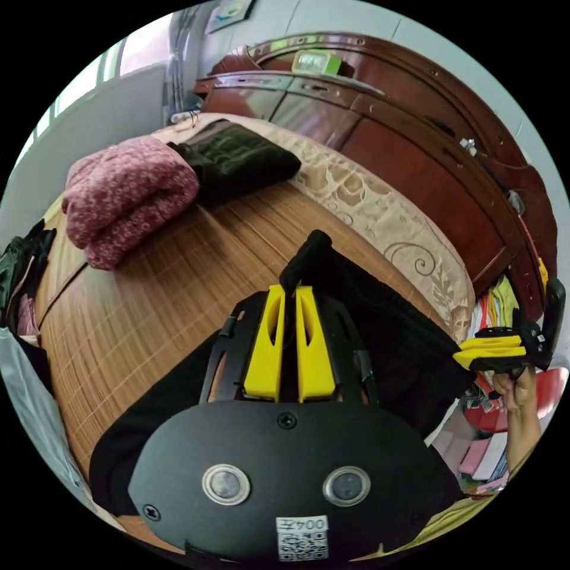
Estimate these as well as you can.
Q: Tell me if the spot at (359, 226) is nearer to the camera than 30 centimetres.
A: nope
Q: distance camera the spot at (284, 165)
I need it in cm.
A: 38.8 centimetres
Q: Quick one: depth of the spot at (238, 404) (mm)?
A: 50 millimetres
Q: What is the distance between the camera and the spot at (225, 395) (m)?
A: 0.057 metres
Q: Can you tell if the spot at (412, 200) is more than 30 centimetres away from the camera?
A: yep
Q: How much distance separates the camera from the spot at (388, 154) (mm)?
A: 345 millimetres
